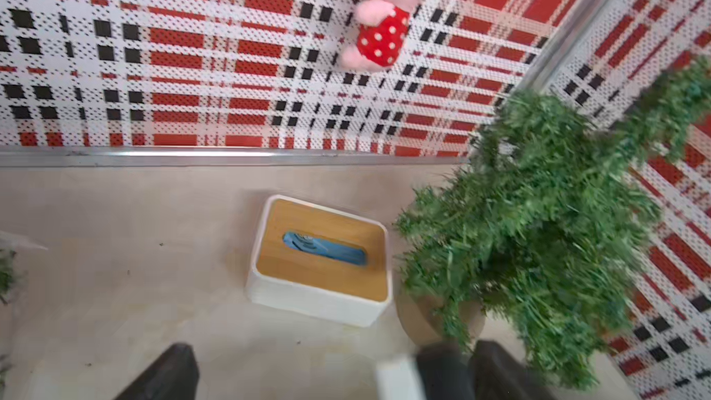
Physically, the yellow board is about 167 mm in length.
